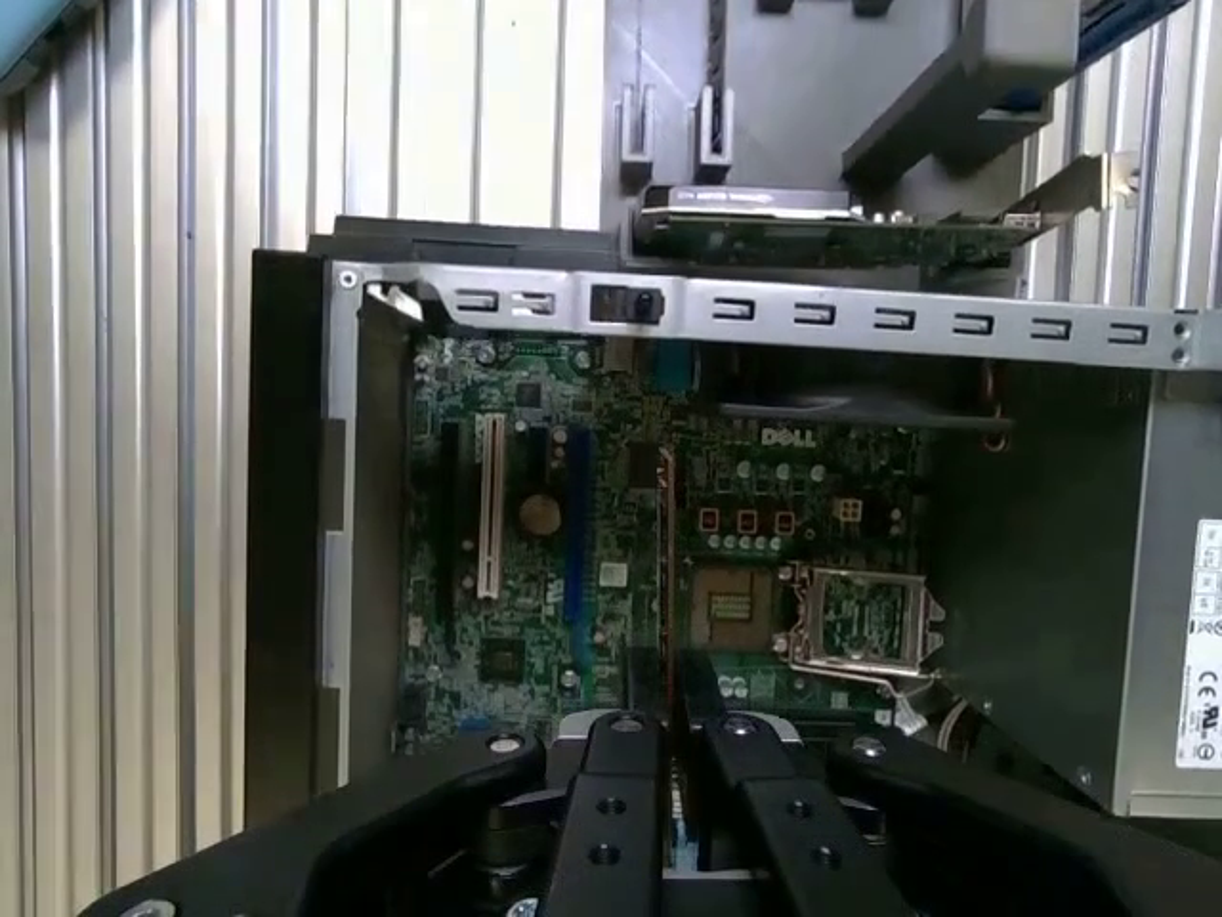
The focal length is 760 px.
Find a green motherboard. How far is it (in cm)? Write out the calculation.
Pixel: (596, 516)
Edges: (406, 541), (919, 558)
Span in pixels = sqrt((919 - 406)^2 + (558 - 541)^2) = 513 px
Real span ≈ 25.1 cm
Distance from the camera = focal length * real span / span in pixels = 760 * 25.1 / 513 = 37.2 cm
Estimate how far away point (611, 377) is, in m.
0.36
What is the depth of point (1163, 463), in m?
0.23
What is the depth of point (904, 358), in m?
0.22
